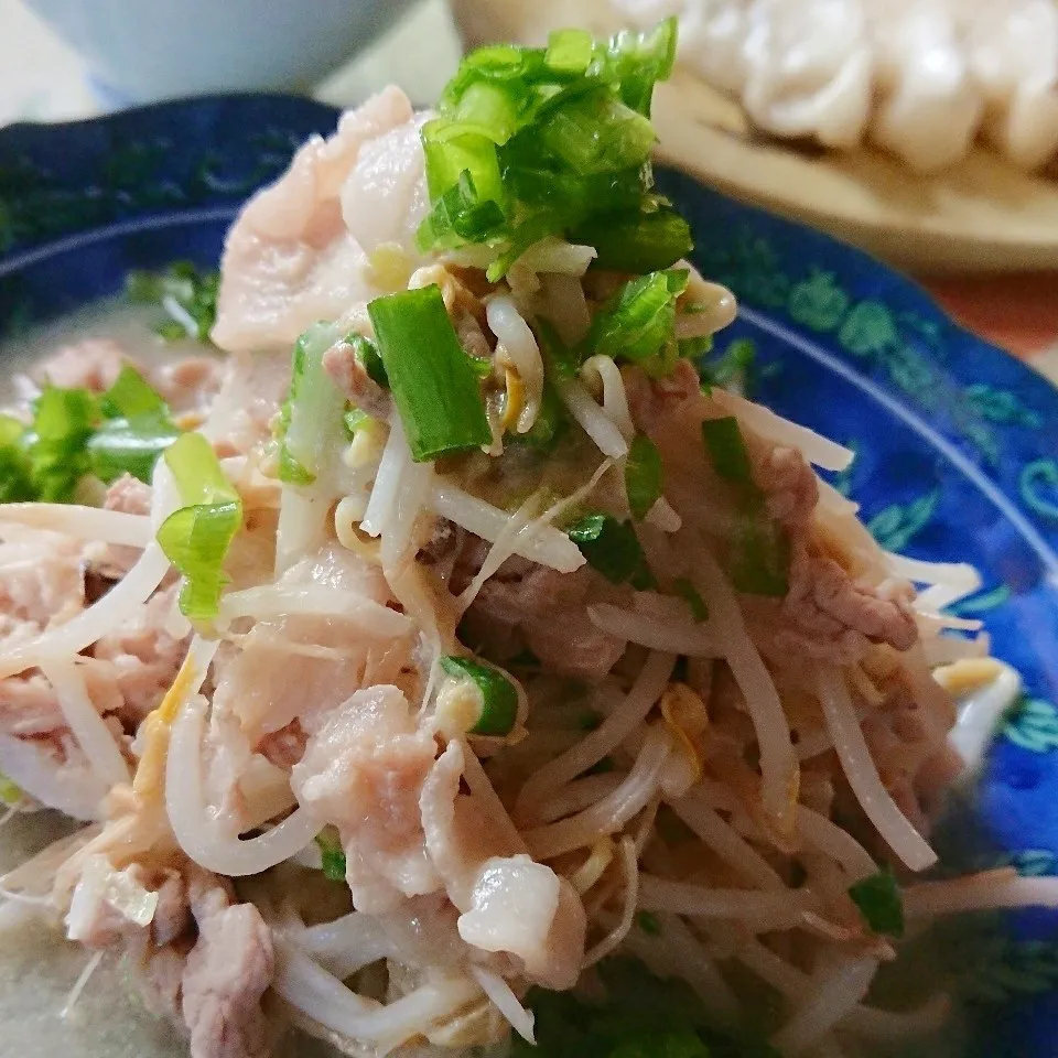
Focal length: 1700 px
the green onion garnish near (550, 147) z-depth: 17.4cm
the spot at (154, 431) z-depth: 23.2cm
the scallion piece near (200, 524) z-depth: 18.8cm
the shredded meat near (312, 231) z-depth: 21.0cm
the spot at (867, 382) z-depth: 26.8cm
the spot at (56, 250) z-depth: 27.7cm
